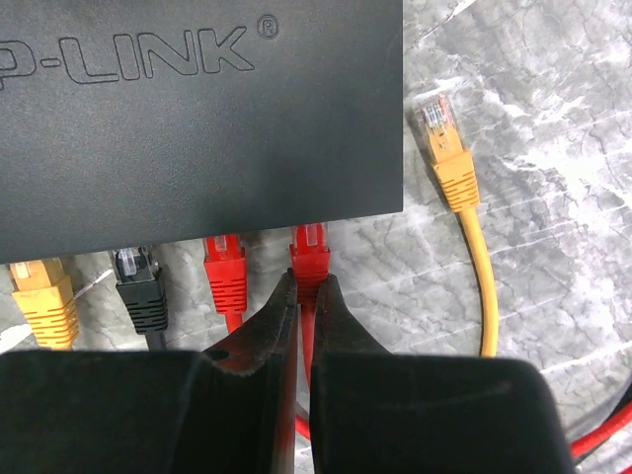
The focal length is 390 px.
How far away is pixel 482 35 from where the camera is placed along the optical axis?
0.431 ft

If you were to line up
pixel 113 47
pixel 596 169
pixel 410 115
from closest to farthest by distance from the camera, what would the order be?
1. pixel 113 47
2. pixel 410 115
3. pixel 596 169

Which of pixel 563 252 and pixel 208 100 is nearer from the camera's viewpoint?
pixel 208 100

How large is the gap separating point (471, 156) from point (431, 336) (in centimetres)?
8.3

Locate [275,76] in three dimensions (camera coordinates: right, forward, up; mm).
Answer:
(-12, 100, 41)

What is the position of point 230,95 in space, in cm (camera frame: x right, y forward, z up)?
(-2.4, 10.0, 3.6)

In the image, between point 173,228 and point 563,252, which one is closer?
point 173,228

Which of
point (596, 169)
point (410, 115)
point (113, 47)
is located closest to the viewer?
point (113, 47)

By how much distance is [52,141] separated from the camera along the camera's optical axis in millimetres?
96

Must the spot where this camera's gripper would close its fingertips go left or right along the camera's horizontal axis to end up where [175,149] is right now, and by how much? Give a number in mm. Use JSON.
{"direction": "left", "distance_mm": 34}

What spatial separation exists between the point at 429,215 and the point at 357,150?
5.5 cm

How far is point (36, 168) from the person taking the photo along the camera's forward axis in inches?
3.83

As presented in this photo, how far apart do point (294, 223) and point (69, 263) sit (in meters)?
0.08

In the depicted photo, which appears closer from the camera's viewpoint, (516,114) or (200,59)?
(200,59)

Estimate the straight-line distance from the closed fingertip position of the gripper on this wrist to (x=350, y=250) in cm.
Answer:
2.0

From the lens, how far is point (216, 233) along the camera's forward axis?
112 mm

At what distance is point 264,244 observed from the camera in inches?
5.68

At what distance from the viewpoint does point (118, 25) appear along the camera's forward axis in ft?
0.30

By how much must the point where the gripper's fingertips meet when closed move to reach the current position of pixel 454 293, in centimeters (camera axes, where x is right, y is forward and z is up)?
(6.2, 1.8, -0.7)

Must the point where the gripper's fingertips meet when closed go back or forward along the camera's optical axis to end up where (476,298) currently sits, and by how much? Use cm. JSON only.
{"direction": "forward", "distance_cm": 2.1}

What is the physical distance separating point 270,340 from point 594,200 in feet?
0.51

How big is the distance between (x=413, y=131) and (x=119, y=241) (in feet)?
0.34

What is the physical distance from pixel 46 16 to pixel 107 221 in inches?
1.95

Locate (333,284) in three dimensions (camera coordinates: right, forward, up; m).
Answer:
(0.003, 0.128, -0.016)

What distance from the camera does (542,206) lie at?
160 millimetres

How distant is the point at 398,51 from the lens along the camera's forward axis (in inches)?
4.05

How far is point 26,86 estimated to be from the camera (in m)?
0.09
